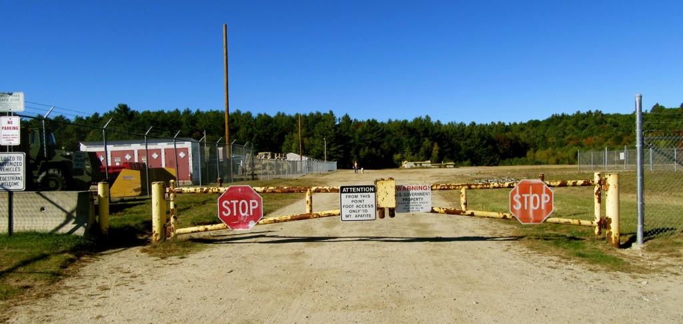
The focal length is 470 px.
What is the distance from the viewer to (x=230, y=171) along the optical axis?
87.1ft

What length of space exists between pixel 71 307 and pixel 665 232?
914cm

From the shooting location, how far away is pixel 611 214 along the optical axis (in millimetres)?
7559

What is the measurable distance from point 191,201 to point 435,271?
10577 millimetres

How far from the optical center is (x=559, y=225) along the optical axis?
10.1 meters

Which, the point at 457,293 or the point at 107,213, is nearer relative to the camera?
the point at 457,293

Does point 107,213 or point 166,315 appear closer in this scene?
point 166,315

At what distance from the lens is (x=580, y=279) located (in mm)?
5828

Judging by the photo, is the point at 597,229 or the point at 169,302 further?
the point at 597,229

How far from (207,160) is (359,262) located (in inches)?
750

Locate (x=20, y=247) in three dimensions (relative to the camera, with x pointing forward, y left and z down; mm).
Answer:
(7250, 4931, 1316)

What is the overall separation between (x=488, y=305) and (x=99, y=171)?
15880 mm

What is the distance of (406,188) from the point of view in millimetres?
8180

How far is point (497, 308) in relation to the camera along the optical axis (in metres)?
4.72

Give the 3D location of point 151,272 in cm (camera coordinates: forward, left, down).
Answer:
(643, 259, 150)

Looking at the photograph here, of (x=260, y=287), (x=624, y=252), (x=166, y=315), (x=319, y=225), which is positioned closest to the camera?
(x=166, y=315)

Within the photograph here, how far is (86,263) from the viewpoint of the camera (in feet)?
22.8

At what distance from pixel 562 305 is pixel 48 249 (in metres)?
7.19

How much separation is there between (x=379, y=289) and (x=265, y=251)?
2909mm

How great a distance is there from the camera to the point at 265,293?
5395mm

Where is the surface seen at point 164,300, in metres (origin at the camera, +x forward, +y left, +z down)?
(5.14, 1.93, 1.51)

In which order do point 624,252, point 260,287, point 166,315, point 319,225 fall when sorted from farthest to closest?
point 319,225
point 624,252
point 260,287
point 166,315

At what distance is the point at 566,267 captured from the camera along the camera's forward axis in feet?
21.1
